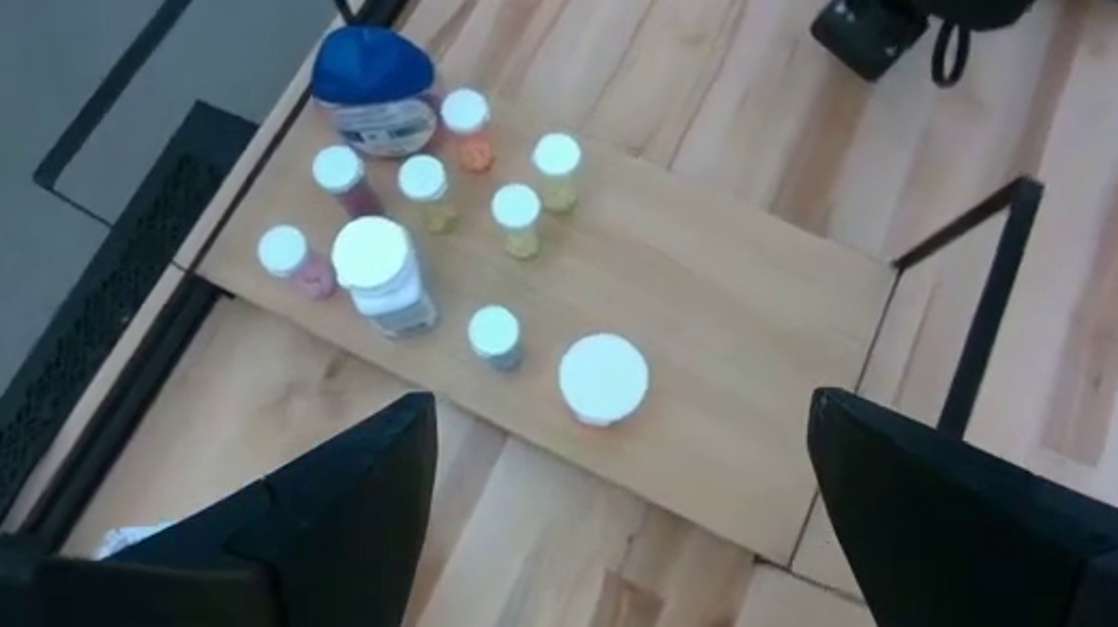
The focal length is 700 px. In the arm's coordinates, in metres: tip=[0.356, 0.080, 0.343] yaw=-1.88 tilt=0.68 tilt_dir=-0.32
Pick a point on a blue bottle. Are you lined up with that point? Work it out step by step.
Blue bottle: at (373, 78)
Going straight down, the gripper lands at: (574, 510)
Error right in the image ≈ -0.112 m
Error up in the image ≈ 0.222 m
Image right, in the arm's axes = (cos(yaw), sin(yaw)) = (cos(-1.88), sin(-1.88)) = (-0.304, -0.953)
Image up, in the arm's axes = (-sin(yaw), cos(yaw)) = (0.953, -0.304)
Move = error right × image right + error up × image up = -0.112 × (-0.304, -0.953) + 0.222 × (0.953, -0.304) = (0.246, 0.039) m
Target = tip + move = (0.356, 0.080) + (0.246, 0.039) = (0.602, 0.119) m
Distance to move = √(0.246² + 0.039²) = 0.249 m
Lined up (within 0.02 m)? 0.249 ≥ 0.02, so no
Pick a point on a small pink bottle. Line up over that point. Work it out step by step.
Small pink bottle: at (288, 260)
Going straight down, the gripper lands at: (574, 510)
Error right in the image ≈ -0.157 m
Error up in the image ≈ 0.127 m
Image right, in the arm's axes = (cos(yaw), sin(yaw)) = (cos(-1.88), sin(-1.88)) = (-0.304, -0.953)
Image up, in the arm's axes = (-sin(yaw), cos(yaw)) = (0.953, -0.304)
Move = error right × image right + error up × image up = -0.157 × (-0.304, -0.953) + 0.127 × (0.953, -0.304) = (0.169, 0.111) m
Target = tip + move = (0.356, 0.080) + (0.169, 0.111) = (0.525, 0.191) m
Distance to move = √(0.169² + 0.111²) = 0.202 m
Lined up before the move (within 0.02 m)? 0.202 ≥ 0.02, so no
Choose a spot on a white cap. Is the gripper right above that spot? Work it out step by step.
White cap: at (602, 371)
Going straight down, the gripper lands at: (574, 510)
Error right in the image ≈ 0.013 m
Error up in the image ≈ 0.065 m
Image right, in the arm's axes = (cos(yaw), sin(yaw)) = (cos(-1.88), sin(-1.88)) = (-0.304, -0.953)
Image up, in the arm's axes = (-sin(yaw), cos(yaw)) = (0.953, -0.304)
Move = error right × image right + error up × image up = 0.013 × (-0.304, -0.953) + 0.065 × (0.953, -0.304) = (0.058, -0.032) m
Target = tip + move = (0.356, 0.080) + (0.058, -0.032) = (0.414, 0.048) m
Distance to move = √(0.058² + (-0.032)²) = 0.066 m
Lined up (within 0.02 m)? 0.066 ≥ 0.02, so no
